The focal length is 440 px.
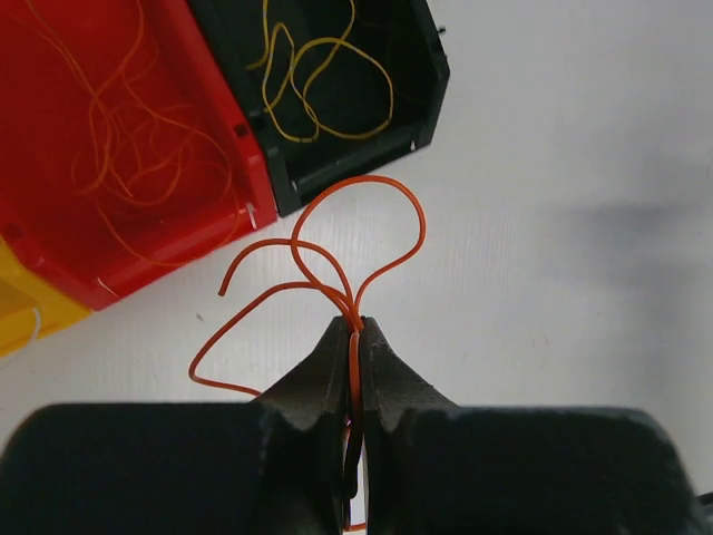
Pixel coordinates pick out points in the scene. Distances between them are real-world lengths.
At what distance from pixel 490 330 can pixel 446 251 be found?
0.091 m

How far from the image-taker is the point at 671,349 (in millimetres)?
504

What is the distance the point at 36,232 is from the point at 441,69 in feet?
0.743

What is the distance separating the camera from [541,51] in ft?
1.208

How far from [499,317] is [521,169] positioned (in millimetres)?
133

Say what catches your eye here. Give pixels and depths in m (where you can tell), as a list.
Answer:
- black tray (429, 78): 0.258 m
- yellow tray (22, 318): 0.225 m
- orange wire (373, 180)
- red tray (45, 239): 0.205 m

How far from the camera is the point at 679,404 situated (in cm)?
52.9

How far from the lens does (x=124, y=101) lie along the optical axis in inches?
10.03

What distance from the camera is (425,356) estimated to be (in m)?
0.379

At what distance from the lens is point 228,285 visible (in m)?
0.307

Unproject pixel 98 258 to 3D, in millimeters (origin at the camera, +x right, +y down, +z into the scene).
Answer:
(-142, -9, 236)

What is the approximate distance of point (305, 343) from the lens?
336 millimetres

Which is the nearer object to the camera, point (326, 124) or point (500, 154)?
point (326, 124)

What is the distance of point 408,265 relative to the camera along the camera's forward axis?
1.174 feet

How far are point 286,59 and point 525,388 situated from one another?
360 millimetres

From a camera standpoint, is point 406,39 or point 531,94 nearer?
point 406,39

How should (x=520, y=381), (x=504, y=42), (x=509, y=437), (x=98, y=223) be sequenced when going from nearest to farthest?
(x=509, y=437) → (x=98, y=223) → (x=504, y=42) → (x=520, y=381)

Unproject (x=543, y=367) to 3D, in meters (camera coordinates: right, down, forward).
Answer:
(0.183, 0.092, 0.434)
